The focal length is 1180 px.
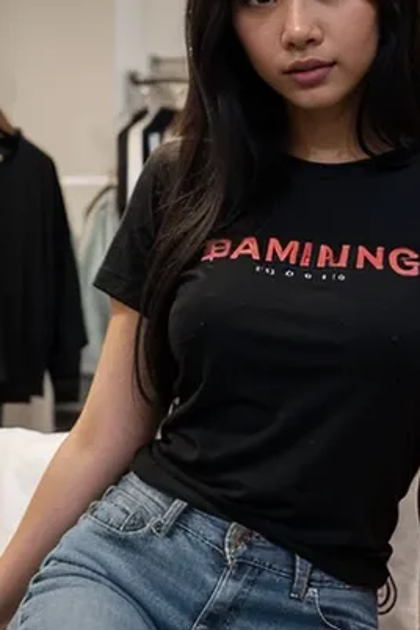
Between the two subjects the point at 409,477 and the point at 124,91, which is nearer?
the point at 409,477

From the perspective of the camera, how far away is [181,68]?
11.4 ft

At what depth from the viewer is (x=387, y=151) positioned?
1.11 metres

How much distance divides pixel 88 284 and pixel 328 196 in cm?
220

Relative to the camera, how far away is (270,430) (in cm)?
103

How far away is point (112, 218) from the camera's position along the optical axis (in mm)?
3263

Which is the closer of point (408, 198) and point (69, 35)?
point (408, 198)

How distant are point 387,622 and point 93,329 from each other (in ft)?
6.49

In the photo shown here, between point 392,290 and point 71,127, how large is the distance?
2558mm

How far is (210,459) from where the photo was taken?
106 cm

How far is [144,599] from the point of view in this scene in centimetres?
102

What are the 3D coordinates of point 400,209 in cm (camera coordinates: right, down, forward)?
(17, -10, 106)

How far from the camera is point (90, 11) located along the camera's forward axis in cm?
343

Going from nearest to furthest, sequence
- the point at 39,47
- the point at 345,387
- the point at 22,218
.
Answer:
the point at 345,387 < the point at 22,218 < the point at 39,47

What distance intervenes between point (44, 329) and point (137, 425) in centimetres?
183

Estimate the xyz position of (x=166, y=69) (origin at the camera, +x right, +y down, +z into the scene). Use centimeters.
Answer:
(-13, -72, 349)

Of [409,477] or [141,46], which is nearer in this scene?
[409,477]

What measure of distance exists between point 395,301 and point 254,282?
0.13 meters

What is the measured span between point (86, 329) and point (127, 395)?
6.71ft

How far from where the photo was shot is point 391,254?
1.04 m

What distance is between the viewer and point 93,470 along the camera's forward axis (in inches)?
46.5

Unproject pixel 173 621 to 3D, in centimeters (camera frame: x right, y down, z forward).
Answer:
(-3, 27, 102)

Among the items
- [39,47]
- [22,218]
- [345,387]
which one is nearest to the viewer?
[345,387]
